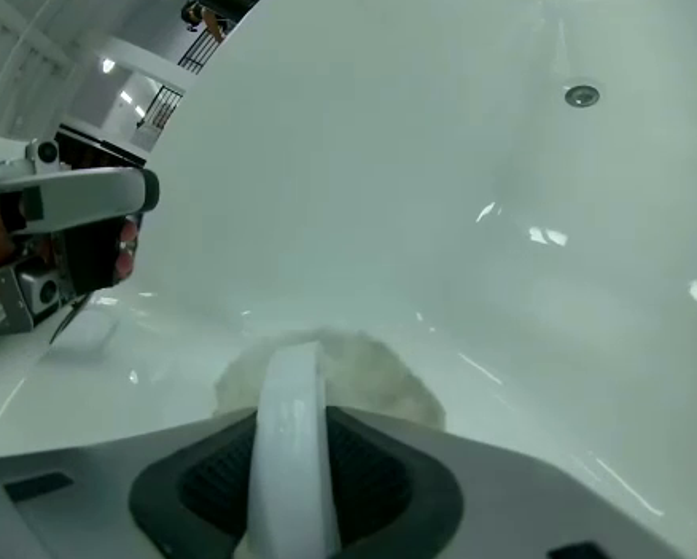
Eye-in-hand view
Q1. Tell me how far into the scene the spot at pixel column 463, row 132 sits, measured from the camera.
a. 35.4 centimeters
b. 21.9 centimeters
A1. a.

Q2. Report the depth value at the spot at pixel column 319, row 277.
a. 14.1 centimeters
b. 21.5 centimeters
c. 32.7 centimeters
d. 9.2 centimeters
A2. c.

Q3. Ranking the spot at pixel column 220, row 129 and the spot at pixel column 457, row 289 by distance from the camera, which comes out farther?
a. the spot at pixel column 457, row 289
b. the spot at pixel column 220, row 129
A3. a.

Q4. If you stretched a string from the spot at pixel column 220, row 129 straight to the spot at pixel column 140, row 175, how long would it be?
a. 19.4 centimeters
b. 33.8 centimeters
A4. a.

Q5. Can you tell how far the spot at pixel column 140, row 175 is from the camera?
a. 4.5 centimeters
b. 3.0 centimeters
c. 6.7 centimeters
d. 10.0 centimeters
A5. d.

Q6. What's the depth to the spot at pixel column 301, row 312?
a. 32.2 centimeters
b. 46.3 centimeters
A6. a.

